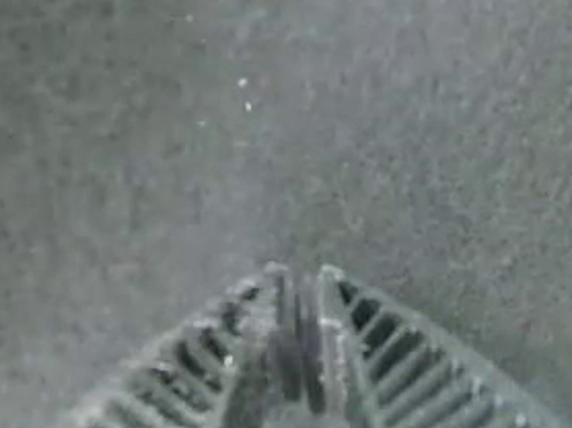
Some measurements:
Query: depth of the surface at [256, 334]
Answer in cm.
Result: ~11.2 centimeters
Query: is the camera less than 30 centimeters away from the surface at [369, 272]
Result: yes
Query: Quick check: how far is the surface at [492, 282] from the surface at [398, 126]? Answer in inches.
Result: ~1.0 inches
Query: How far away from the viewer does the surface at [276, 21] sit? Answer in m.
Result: ~0.124 meters
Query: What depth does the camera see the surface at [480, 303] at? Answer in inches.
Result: ~5.1 inches
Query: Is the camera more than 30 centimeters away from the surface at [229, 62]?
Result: no
